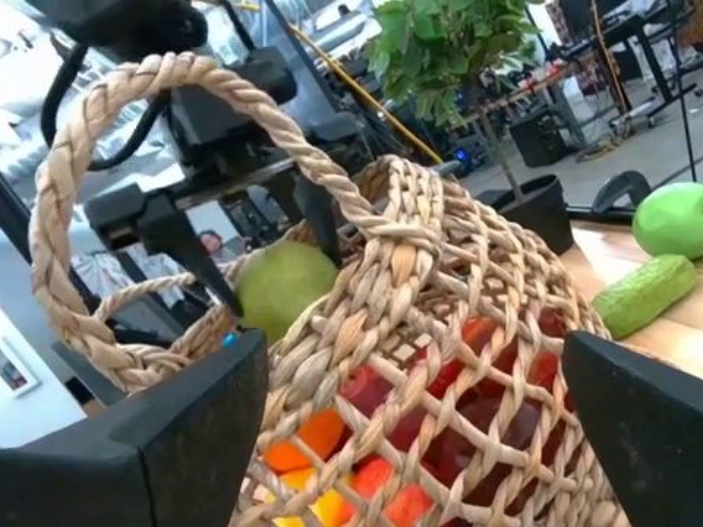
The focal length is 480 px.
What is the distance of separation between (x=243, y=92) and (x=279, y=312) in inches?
5.80

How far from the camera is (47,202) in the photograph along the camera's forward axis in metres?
0.142

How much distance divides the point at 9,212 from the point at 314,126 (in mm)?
571

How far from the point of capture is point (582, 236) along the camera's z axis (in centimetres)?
68.6

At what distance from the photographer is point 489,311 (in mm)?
187

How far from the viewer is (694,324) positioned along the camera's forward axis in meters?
0.384

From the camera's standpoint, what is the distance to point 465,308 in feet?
0.598

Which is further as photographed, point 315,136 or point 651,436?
point 315,136

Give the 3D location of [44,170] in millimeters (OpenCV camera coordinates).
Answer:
(-89, -27, 143)

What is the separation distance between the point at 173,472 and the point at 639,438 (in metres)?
0.075

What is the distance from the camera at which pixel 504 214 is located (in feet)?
2.167

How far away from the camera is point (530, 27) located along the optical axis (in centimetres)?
59.7

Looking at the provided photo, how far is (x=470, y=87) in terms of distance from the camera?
2.050 feet

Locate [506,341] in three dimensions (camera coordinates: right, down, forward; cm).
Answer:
(6.1, 3.1, 18.2)

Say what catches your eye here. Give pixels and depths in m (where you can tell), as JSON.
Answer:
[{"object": "cucumber", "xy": [645, 293], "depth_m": 0.419}, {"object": "loop handle", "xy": [154, 161]}]

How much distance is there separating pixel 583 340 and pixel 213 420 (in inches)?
2.95

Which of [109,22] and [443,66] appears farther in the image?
[443,66]

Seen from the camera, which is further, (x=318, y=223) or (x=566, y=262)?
(x=566, y=262)
